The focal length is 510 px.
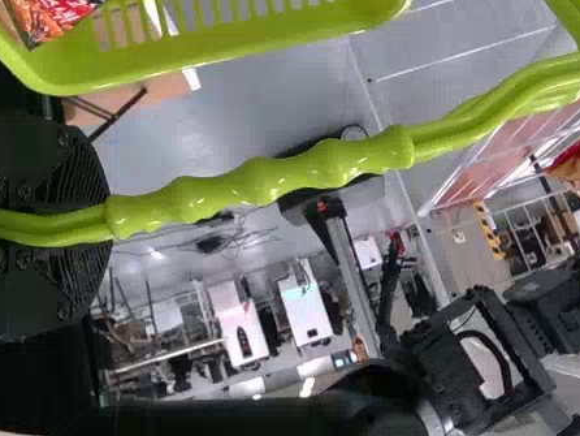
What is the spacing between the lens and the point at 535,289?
0.417m

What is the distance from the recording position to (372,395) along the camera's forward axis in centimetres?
41.9

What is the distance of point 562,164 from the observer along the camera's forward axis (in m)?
0.490

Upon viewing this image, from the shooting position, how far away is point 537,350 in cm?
40.5

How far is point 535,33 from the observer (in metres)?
0.676

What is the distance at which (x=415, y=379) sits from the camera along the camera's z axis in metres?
0.413

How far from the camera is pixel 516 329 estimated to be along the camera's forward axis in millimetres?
409

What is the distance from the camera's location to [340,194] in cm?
273.4
